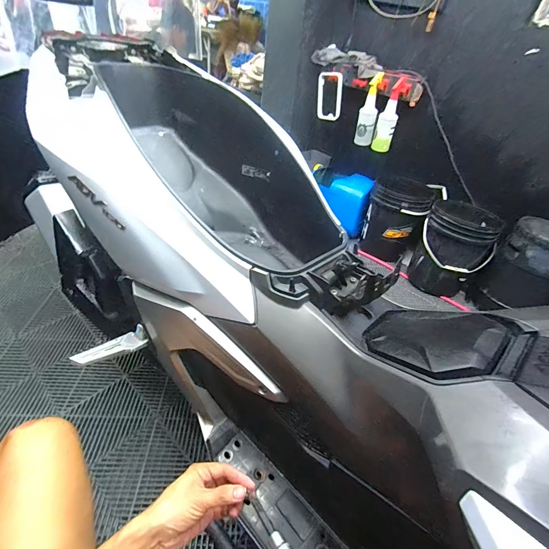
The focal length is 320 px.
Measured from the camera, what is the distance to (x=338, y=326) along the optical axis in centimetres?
47.7

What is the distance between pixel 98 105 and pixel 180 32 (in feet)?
7.421

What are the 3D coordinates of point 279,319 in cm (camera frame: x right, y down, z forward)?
(0.7, 6.9, 49.4)

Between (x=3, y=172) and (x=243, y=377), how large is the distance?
5.126 ft

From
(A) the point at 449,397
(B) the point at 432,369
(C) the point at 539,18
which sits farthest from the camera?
(C) the point at 539,18

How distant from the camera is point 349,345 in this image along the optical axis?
1.455ft

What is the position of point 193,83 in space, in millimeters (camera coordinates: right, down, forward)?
(-191, -448, 751)

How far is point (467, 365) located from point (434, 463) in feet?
0.374

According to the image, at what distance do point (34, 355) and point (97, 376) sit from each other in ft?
0.833

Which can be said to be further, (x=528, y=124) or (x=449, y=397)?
(x=528, y=124)

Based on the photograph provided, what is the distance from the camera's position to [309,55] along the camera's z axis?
1.651 metres

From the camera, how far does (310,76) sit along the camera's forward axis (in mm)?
1703

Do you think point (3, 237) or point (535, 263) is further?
point (3, 237)

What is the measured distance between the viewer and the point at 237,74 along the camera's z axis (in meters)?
2.069

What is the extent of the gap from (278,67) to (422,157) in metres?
0.901

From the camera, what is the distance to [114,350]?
609 millimetres

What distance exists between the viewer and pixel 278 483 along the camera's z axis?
0.586 metres

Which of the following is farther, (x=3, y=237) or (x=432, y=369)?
(x=3, y=237)

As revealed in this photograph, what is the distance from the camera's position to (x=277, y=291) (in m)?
0.484

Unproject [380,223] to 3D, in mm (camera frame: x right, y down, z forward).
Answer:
(534, -257, 1619)

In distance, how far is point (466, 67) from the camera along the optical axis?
1.437m

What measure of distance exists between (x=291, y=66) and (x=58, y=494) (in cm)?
189.8

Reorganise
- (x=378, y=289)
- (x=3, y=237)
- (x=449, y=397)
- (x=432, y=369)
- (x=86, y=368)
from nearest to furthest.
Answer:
(x=449, y=397)
(x=432, y=369)
(x=378, y=289)
(x=86, y=368)
(x=3, y=237)
